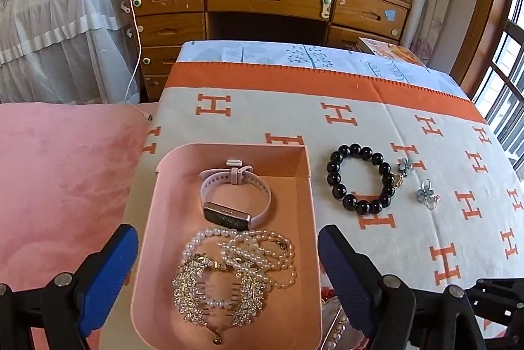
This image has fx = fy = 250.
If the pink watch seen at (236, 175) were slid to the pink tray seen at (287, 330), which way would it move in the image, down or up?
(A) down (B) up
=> A
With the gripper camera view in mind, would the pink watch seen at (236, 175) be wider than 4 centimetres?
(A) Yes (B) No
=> A
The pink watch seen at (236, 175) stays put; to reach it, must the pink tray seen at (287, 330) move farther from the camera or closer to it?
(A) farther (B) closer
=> A
